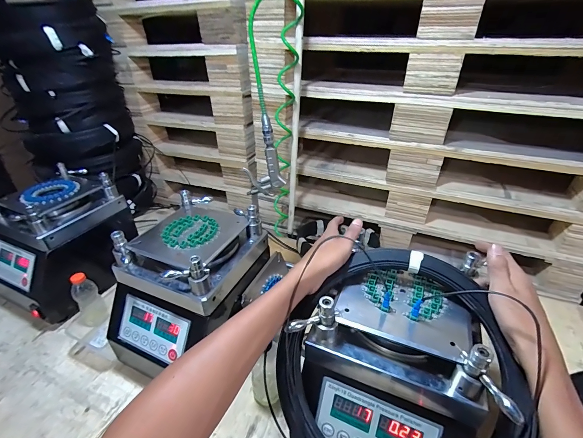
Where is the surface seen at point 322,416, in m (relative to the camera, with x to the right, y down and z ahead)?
(0.044, 0.276, 0.410)

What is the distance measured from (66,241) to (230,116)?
61.1 centimetres

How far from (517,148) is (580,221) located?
0.763 ft

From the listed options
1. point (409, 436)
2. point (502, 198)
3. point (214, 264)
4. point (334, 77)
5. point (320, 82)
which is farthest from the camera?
point (334, 77)

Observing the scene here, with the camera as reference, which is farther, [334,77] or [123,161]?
[334,77]

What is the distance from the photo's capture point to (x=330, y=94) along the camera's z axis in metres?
0.819

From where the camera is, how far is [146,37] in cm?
108.3

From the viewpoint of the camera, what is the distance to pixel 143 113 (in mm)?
1170

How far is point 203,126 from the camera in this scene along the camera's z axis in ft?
3.406

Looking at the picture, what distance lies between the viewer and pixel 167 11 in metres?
0.908

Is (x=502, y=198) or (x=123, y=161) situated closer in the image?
(x=502, y=198)

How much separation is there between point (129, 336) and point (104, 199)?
39.6cm

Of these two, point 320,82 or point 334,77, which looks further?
point 334,77

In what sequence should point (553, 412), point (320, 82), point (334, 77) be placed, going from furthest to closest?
point (334, 77) > point (320, 82) > point (553, 412)

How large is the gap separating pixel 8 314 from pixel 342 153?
3.582 ft

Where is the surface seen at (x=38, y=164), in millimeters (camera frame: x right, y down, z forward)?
(-881, -189, 1018)

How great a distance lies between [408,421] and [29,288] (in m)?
0.801

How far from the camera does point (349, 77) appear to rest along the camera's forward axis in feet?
3.963

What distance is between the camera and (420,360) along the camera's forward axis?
0.376 meters

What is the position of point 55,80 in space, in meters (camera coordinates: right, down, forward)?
(-0.696, -0.409, 0.863)

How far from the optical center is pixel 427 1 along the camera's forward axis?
63.2 centimetres

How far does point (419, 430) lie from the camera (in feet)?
1.197

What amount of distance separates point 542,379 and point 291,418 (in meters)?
0.286
